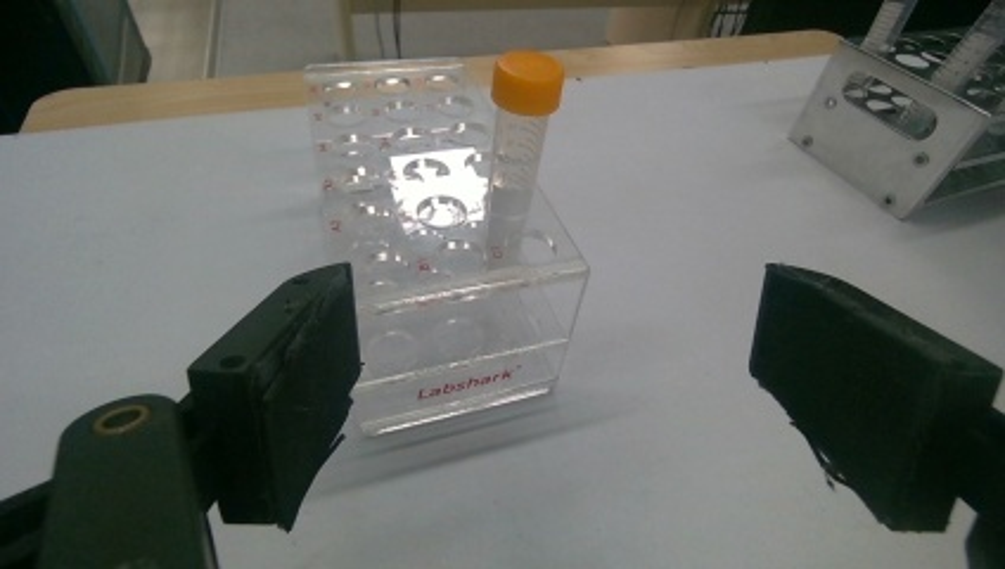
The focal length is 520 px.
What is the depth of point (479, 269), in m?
0.162
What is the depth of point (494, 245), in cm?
17.0
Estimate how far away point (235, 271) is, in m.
0.247
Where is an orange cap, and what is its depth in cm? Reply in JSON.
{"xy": [529, 77], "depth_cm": 14.5}
